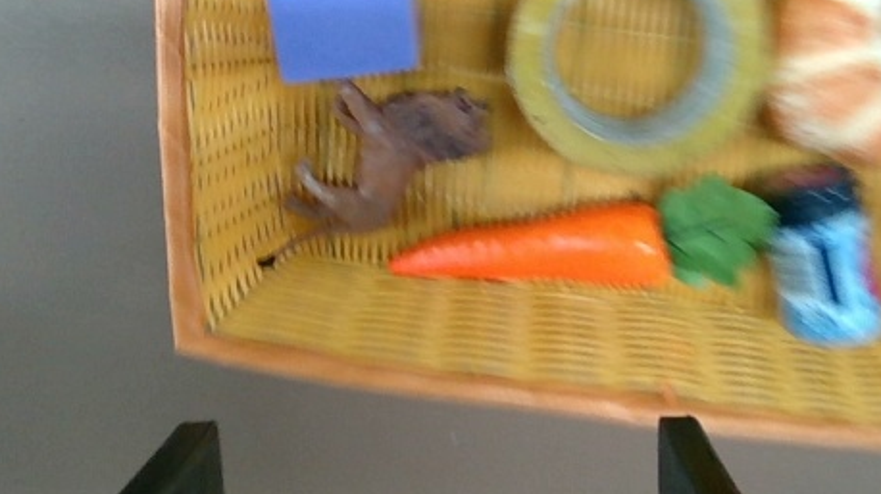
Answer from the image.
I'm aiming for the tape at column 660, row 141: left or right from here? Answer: right
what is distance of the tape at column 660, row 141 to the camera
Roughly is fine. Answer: 0.34 m
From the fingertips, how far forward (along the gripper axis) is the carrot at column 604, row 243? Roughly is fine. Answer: 0.20 m
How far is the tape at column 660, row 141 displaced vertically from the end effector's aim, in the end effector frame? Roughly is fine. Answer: 0.05 m up
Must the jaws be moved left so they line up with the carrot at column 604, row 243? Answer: no
